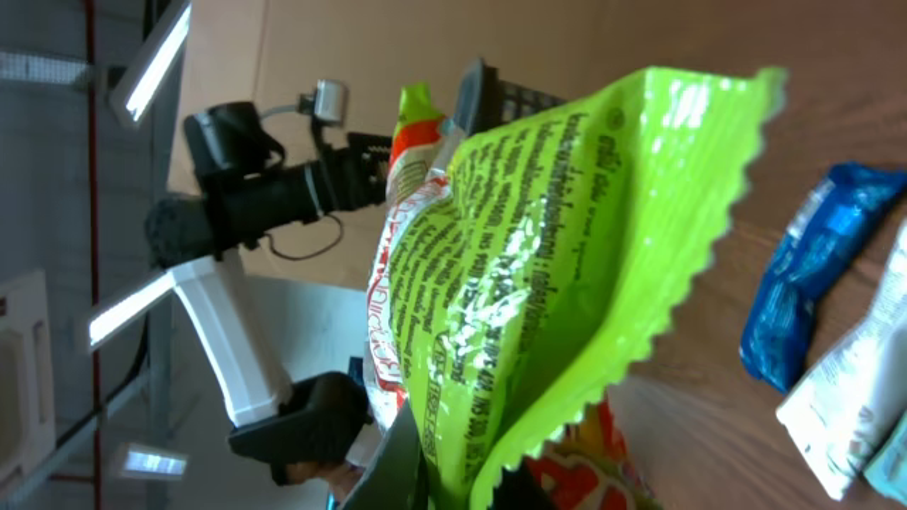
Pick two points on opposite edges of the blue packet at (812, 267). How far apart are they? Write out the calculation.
Physical span ≈ 18.2 cm
Edges: (752, 376), (868, 168)
Span in the image = √((868 − 752)² + (376 − 168)²) = 238 px
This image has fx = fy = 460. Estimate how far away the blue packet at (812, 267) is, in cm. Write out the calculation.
Depth = focal length × physical span ÷ span in the image = 460 × 18.2 ÷ 238 = 35.2 cm
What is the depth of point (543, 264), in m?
0.067
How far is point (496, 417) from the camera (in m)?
0.068
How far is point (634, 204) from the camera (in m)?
0.066
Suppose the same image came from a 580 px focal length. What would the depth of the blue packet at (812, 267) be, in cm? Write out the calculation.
Depth = focal length × physical span ÷ span in the image = 580 × 18.2 ÷ 238 = 44.4 cm
